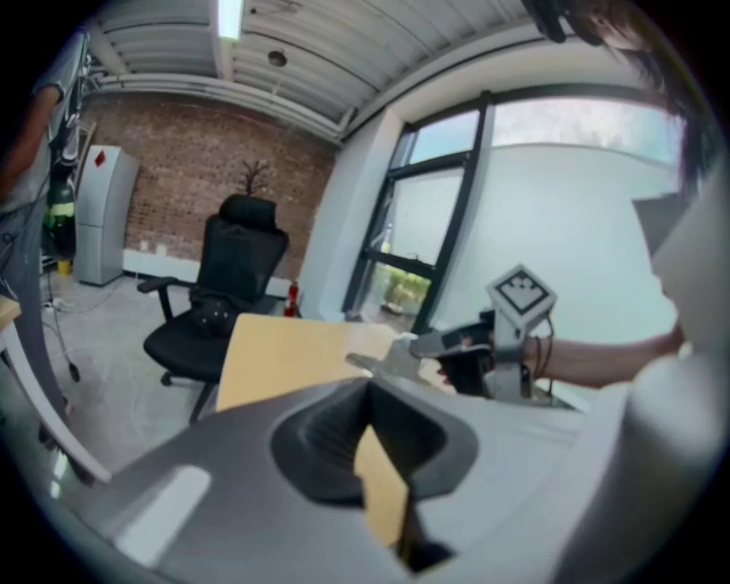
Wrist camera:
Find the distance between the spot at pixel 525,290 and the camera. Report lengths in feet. 0.5 ft
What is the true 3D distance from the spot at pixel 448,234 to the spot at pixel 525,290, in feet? 2.9 ft
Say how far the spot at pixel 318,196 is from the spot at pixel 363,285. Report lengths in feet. 5.2 ft
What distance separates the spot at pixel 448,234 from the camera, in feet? 3.0 ft
